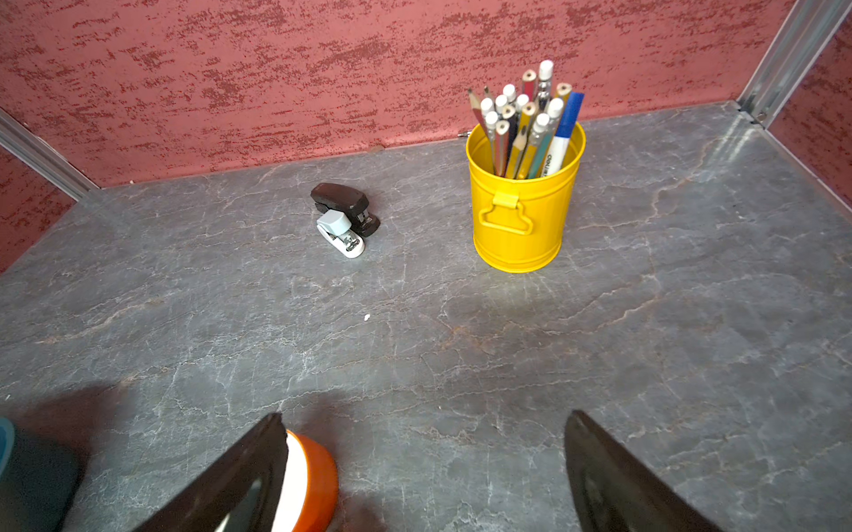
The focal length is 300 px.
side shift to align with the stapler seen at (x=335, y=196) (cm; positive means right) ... -10.6
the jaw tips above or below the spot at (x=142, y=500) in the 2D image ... above
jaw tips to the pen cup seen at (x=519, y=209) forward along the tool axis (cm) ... 16.1
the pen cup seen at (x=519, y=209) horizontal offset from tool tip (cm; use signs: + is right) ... 7.4
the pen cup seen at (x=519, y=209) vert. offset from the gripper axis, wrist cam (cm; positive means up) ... 1.7
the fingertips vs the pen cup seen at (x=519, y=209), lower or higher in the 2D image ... lower
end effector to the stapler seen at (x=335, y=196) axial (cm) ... 29.6
